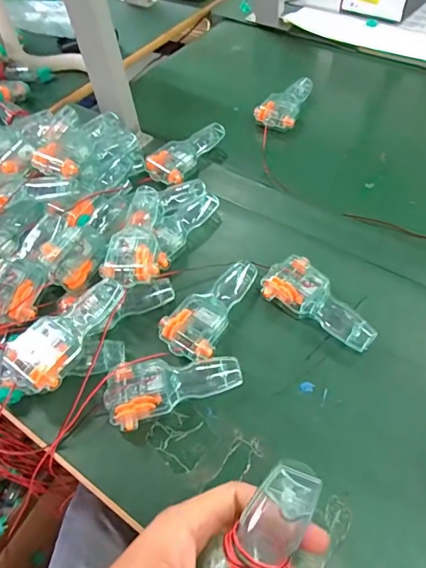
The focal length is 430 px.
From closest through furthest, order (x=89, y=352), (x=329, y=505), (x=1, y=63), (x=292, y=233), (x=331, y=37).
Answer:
(x=329, y=505) → (x=89, y=352) → (x=292, y=233) → (x=1, y=63) → (x=331, y=37)

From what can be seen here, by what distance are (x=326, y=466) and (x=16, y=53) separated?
77.0 centimetres

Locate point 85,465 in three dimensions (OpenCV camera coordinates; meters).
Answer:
(-0.115, 0.163, 0.389)

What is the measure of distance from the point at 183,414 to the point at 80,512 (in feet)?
0.920

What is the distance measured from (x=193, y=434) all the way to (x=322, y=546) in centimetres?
15.7

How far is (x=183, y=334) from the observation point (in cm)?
42.5

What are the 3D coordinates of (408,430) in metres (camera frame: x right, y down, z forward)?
(0.167, 0.126, 0.368)

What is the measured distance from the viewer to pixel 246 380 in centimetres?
41.2

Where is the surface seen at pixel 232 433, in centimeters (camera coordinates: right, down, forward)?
(1.8, 13.4, 38.7)

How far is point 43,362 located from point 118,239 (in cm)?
15.1

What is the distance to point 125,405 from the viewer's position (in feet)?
1.268

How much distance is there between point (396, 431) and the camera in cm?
37.0

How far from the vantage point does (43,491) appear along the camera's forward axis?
2.599 feet

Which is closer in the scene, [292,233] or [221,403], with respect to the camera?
[221,403]

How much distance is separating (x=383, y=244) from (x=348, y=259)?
0.049m

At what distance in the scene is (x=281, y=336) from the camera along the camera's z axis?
0.442 metres

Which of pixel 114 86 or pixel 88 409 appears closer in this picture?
pixel 88 409

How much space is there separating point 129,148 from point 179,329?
11.00 inches

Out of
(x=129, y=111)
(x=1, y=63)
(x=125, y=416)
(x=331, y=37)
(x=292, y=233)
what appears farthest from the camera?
(x=331, y=37)

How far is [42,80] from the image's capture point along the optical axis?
2.436ft

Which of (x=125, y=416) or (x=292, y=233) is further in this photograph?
(x=292, y=233)

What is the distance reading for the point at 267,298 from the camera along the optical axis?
452mm

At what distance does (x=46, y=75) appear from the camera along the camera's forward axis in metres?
0.742
